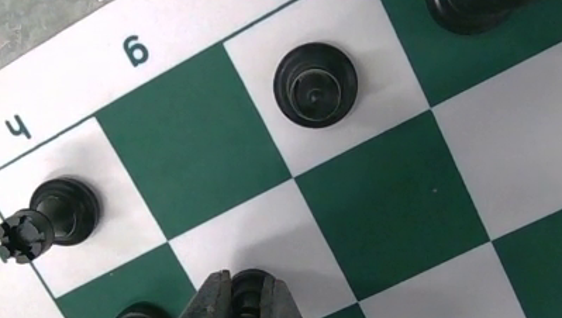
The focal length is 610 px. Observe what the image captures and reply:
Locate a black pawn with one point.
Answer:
(248, 297)

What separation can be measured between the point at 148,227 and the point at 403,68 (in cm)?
7.5

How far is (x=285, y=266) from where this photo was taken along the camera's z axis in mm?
157

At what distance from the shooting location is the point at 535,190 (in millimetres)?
149

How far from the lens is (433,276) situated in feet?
0.506

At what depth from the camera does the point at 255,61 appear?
148mm

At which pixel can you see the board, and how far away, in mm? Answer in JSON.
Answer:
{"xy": [414, 201], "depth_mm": 151}

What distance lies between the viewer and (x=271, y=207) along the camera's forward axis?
0.506 feet

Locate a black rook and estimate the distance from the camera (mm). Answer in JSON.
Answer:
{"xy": [51, 215], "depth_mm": 146}

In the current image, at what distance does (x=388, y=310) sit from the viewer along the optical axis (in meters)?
0.157

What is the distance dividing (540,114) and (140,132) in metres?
0.097

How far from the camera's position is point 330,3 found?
14.5 centimetres

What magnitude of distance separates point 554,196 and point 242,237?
0.255 feet

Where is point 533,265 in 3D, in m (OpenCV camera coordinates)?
(0.064, 0.027, 0.152)

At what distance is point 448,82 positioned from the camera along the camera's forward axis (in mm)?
146

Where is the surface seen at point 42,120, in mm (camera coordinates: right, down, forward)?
(-60, -10, 155)
